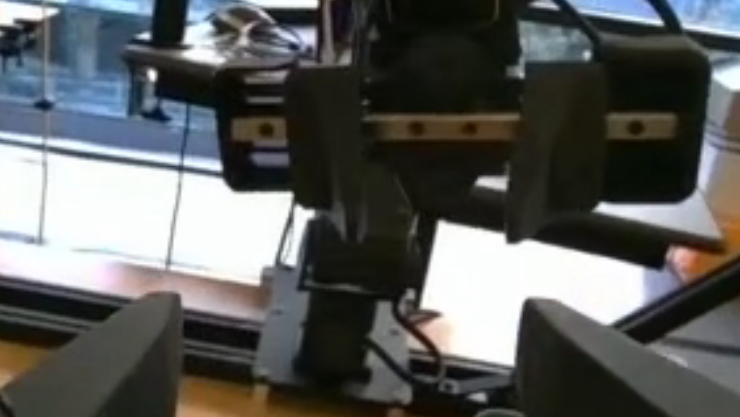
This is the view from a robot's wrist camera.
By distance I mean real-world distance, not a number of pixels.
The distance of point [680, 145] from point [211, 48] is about 93.5 centimetres.
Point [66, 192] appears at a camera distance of 294.8 centimetres.
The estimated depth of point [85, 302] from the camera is 72.3 centimetres.
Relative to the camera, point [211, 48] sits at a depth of 118.1 centimetres.
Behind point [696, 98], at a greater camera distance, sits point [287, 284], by 48.6 centimetres.
